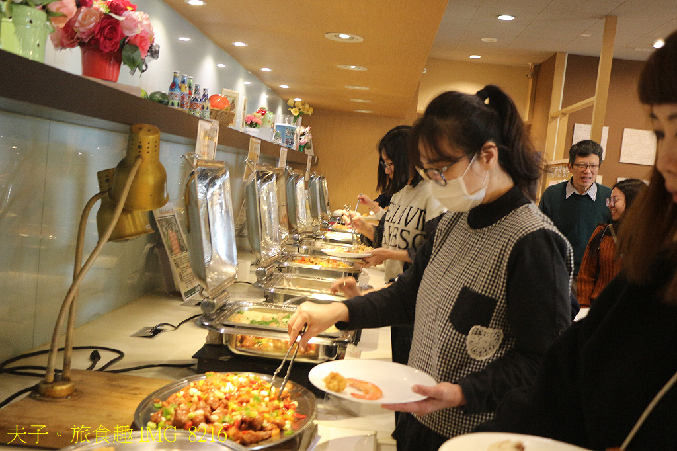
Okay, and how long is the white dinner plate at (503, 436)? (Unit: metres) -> Probably 0.23 m.
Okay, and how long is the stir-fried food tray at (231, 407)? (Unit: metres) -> Probably 0.37 m.
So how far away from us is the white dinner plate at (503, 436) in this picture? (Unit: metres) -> It's roughly 1.18 m from the lens.
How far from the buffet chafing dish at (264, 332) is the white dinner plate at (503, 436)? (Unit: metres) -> About 0.83 m.
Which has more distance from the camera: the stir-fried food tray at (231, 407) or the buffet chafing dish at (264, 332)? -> the buffet chafing dish
